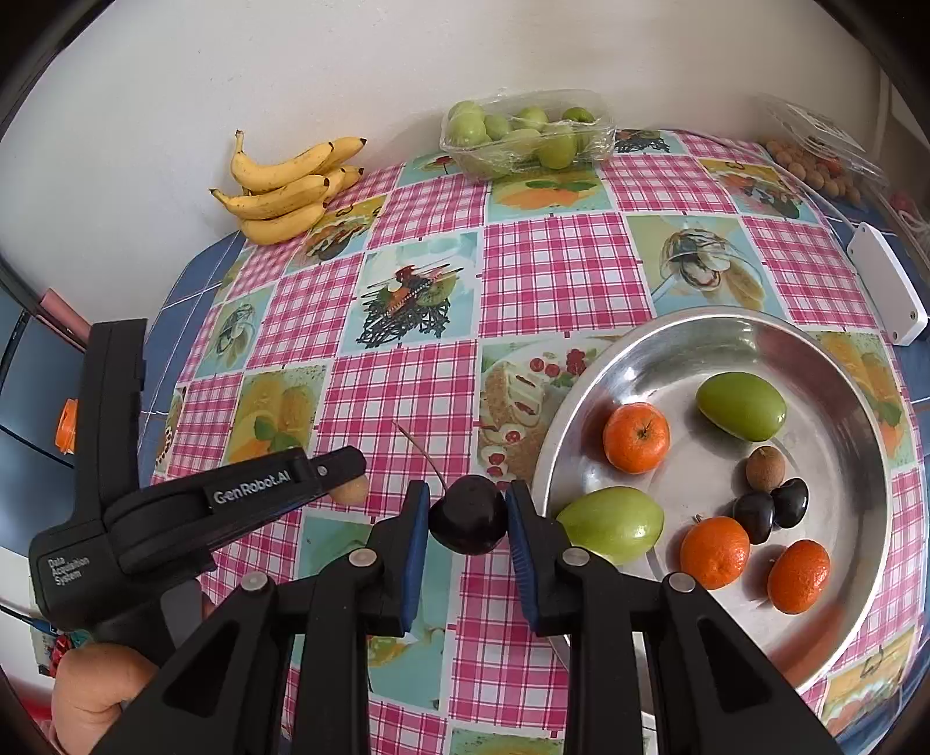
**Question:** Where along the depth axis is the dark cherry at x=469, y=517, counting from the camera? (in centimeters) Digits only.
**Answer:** 11.3

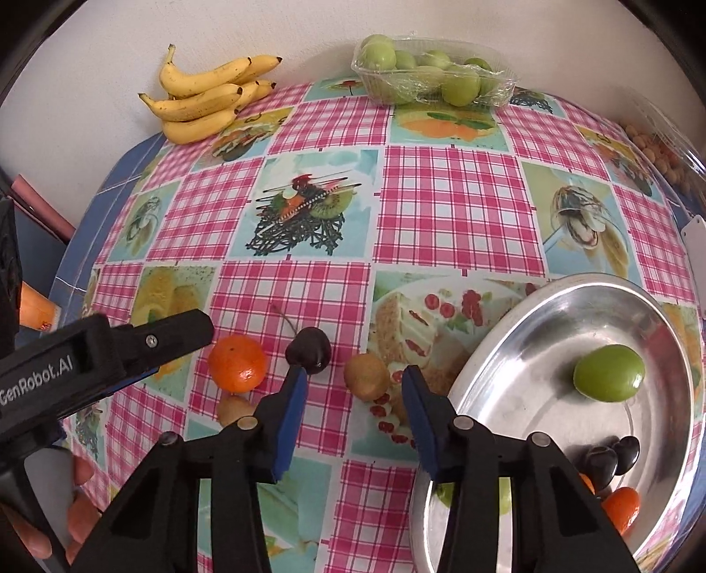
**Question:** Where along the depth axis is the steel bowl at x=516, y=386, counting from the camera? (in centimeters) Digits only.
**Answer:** 13.3

